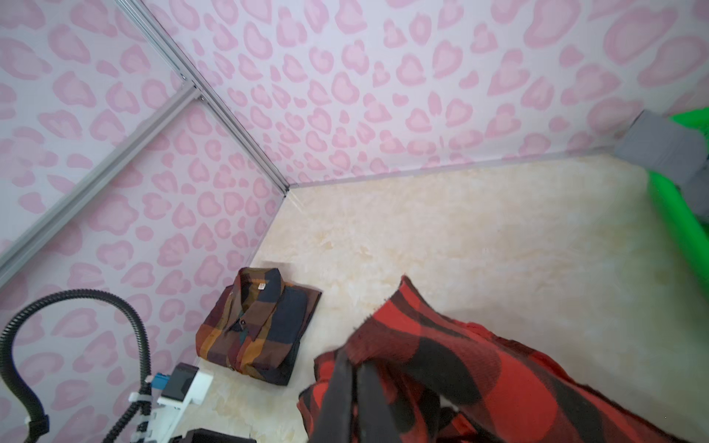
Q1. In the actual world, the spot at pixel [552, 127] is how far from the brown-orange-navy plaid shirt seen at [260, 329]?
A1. About 0.739 metres

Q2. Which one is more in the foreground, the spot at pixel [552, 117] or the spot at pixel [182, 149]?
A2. The spot at pixel [552, 117]

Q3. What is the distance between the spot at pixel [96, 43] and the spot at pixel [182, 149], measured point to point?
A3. About 0.242 metres

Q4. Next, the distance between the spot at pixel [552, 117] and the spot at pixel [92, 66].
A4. About 0.966 metres

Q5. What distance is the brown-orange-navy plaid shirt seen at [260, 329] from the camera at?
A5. About 0.552 metres

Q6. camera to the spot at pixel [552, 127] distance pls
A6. About 0.510 metres

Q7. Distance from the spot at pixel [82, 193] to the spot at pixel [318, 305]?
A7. About 0.526 metres

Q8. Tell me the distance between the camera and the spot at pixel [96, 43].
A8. About 0.535 metres

